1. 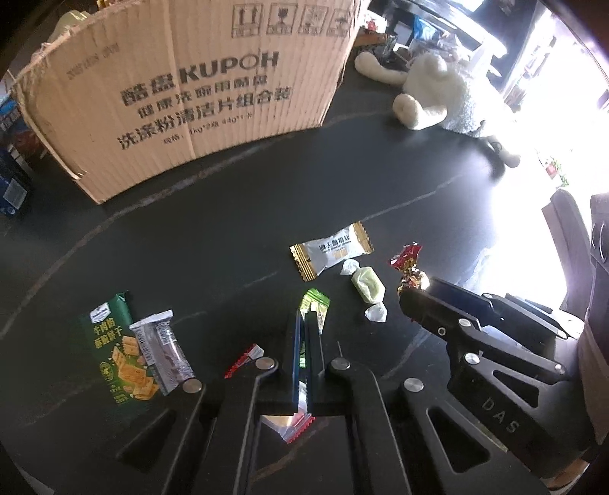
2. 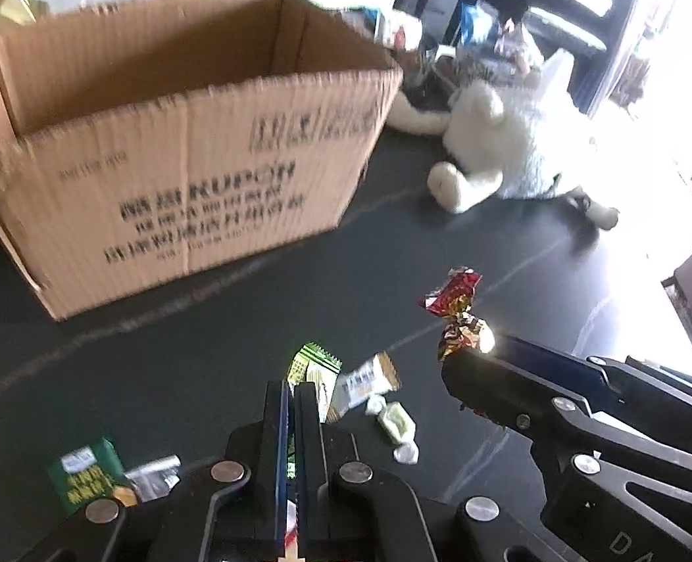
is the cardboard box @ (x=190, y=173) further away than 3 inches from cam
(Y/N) Y
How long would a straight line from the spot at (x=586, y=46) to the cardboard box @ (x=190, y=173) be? approx. 85.1 inches
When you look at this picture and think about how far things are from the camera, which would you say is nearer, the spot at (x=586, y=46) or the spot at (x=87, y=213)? the spot at (x=87, y=213)
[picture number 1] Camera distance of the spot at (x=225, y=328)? approx. 5.7 inches
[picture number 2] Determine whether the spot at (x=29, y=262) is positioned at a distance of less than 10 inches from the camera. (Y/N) Y
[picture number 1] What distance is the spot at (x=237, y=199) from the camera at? approx. 6.8 inches
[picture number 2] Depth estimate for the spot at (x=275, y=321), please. approx. 10.8 inches
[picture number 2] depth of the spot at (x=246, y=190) approx. 8.8 inches
